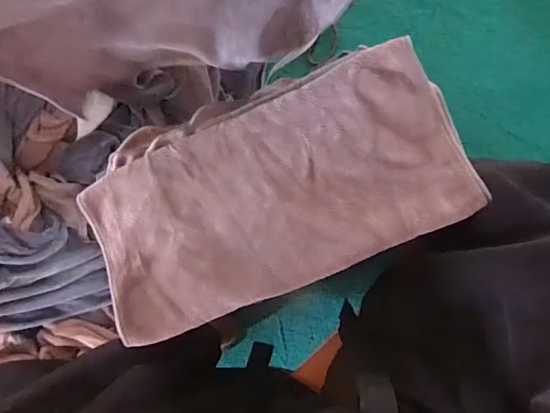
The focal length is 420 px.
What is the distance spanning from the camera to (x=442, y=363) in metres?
0.395

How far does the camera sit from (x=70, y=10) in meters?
0.316

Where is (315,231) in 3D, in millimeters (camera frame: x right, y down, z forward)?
(36, 22, 377)

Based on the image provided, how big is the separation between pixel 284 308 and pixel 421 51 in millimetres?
501

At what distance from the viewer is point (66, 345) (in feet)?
2.281

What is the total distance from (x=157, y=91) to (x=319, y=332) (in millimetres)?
474

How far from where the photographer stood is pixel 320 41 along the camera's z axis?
71.7 centimetres

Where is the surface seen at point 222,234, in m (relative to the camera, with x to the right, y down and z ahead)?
(-0.048, 0.025, 0.391)

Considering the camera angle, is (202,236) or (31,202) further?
(31,202)

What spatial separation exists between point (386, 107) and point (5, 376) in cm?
72.4

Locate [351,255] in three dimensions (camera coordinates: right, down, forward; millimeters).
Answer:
(67, 42, 371)

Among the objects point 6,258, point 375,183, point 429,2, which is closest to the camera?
point 375,183

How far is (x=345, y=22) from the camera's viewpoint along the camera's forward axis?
714 mm

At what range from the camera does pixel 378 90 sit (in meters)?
0.360

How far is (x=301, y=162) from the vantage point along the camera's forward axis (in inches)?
15.08

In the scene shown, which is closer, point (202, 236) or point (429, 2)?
point (202, 236)

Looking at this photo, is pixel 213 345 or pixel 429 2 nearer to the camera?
pixel 213 345

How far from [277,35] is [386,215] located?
0.228m

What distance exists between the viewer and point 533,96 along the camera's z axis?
0.669 metres

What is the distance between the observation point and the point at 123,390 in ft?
1.497

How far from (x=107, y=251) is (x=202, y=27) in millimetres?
232

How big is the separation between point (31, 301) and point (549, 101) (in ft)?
2.854

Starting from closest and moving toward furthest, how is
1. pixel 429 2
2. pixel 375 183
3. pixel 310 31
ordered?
pixel 375 183 < pixel 310 31 < pixel 429 2
